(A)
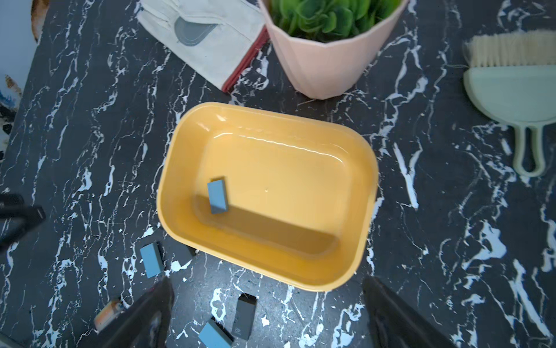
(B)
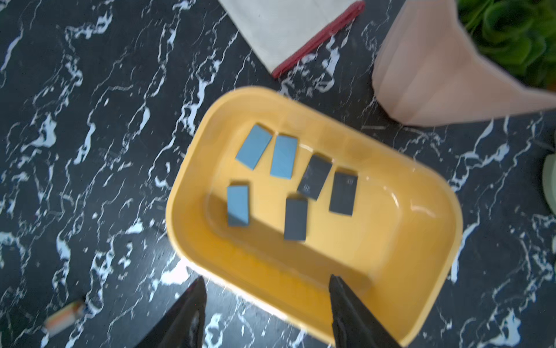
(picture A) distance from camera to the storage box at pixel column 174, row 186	26.4 centimetres
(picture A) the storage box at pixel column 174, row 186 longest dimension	24.5 centimetres
